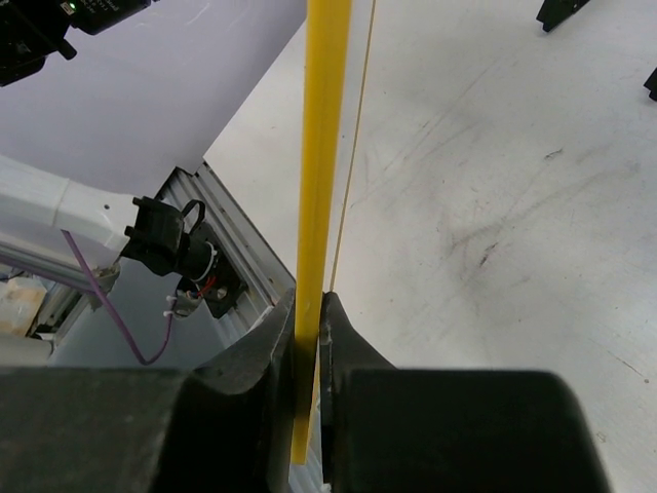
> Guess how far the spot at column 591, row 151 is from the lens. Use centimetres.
35.1 centimetres
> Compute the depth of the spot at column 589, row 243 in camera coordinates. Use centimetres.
32.4 centimetres
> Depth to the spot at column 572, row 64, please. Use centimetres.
39.5 centimetres
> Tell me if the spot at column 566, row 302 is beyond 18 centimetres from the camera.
Yes
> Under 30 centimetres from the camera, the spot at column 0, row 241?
No
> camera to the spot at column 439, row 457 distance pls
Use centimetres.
3.0 centimetres
